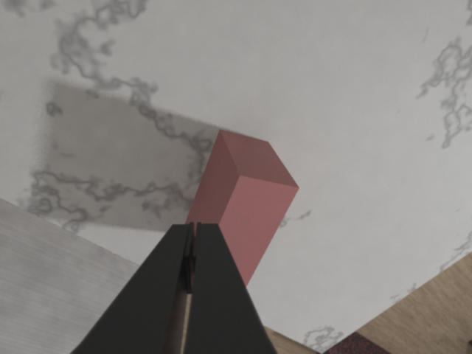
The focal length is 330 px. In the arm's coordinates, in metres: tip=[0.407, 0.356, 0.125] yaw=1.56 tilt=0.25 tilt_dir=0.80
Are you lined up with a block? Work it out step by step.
Block: pixel (243, 197)
Spot straight below the gripper: (178, 140)
Gap right in the picture ≈ 0.024 m
Gap up in the picture ≈ -0.008 m
Picture right, in the arm's axes = (cos(yaw), sin(yaw)) = (cos(1.56), sin(1.56)) = (0.011, 1.000)
Picture up, in the arm's axes = (-sin(yaw), cos(yaw)) = (-1.000, 0.011)
Move = gap right · picture right + gap up · picture up = 0.024 · (0.011, 1.000) + (-0.008) · (-1.000, 0.011) = (0.008, 0.024) m
Target = tip + move = (0.407, 0.356) + (0.008, 0.024) = (0.415, 0.380) m
Length of the move = √(0.008² + 0.024²) = 0.025 m
Lined up (within 0.02 m)? 0.025 ≥ 0.02, so no
